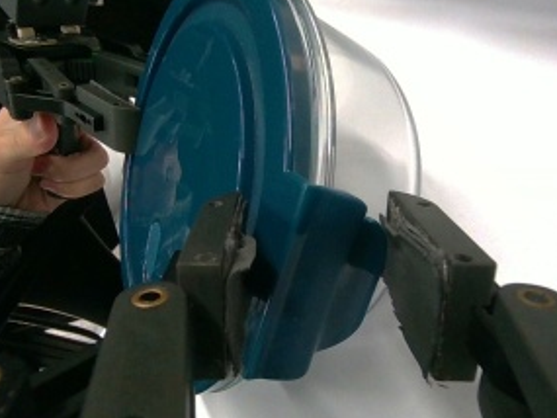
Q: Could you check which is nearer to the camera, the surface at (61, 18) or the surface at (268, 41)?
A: the surface at (268, 41)
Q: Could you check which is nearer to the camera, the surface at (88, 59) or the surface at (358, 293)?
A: the surface at (358, 293)
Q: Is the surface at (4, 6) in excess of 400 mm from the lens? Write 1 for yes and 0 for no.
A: 0
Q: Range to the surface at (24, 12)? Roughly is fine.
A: roughly 244 mm
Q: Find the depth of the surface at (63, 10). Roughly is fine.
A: roughly 260 mm
